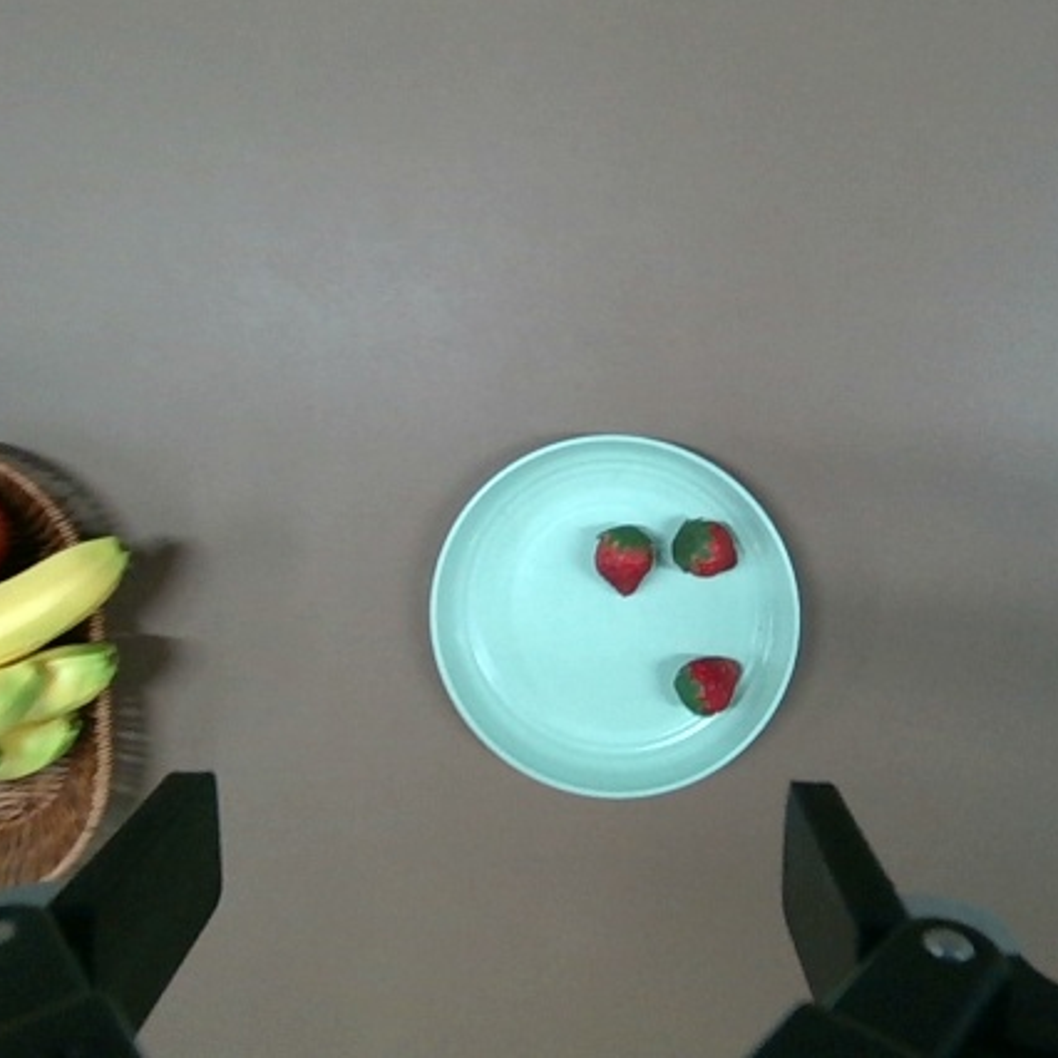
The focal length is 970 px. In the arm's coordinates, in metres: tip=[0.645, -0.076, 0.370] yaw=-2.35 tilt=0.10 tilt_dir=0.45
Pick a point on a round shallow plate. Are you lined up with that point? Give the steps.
Round shallow plate: pixel (560, 666)
Going straight down, the gripper lands at: (605, 553)
Offset right in the image ≈ -0.028 m
Offset up in the image ≈ -0.068 m
Image right, in the arm's axes = (cos(yaw), sin(yaw)) = (cos(-2.35), sin(-2.35)) = (-0.703, -0.711)
Image up, in the arm's axes = (-sin(yaw), cos(yaw)) = (0.711, -0.703)
Move = offset right · image right + offset up · image up = -0.028 · (-0.703, -0.711) + (-0.068) · (0.711, -0.703) = (-0.029, 0.068) m
Goal = tip + move = (0.645, -0.076) + (-0.029, 0.068) = (0.616, -0.008) m
Distance to move = √((-0.029)² + 0.068²) = 0.074 m
Lined up (within 0.02 m)? 0.074 ≥ 0.02, so no
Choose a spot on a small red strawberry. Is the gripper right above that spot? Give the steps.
Small red strawberry: pixel (624, 550)
Going straight down, the gripper lands at: (605, 553)
Offset right in the image ≈ 0.010 m
Offset up in the image ≈ 0.001 m
Image right, in the arm's axes = (cos(yaw), sin(yaw)) = (cos(-2.35), sin(-2.35)) = (-0.703, -0.711)
Image up, in the arm's axes = (-sin(yaw), cos(yaw)) = (0.711, -0.703)
Move = offset right · image right + offset up · image up = 0.010 · (-0.703, -0.711) + 0.001 · (0.711, -0.703) = (-0.006, -0.008) m
Goal = tip + move = (0.645, -0.076) + (-0.006, -0.008) = (0.639, -0.084) m
Distance to move = √((-0.006)² + (-0.008)²) = 0.010 m
Lined up (within 0.02 m)? 0.010 < 0.02, so yes
